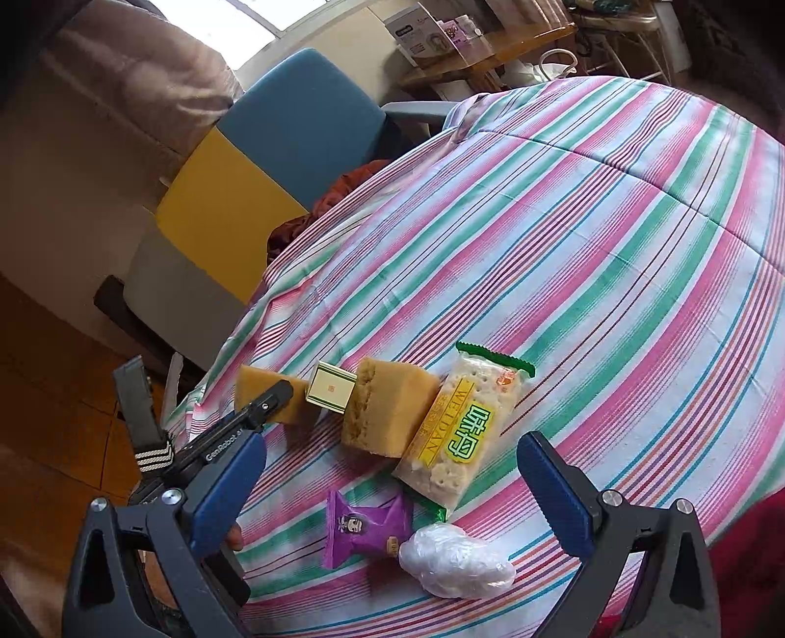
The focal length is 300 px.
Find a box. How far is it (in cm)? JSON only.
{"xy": [331, 390], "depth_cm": 21.5}
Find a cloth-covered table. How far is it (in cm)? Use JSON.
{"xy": [614, 246], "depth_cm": 17.4}
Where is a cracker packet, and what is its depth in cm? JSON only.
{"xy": [461, 432], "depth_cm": 17.1}
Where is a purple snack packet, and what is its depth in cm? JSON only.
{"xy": [366, 528], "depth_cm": 16.3}
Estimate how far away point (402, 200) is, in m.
0.371
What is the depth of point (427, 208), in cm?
32.9
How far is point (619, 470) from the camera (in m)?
0.119
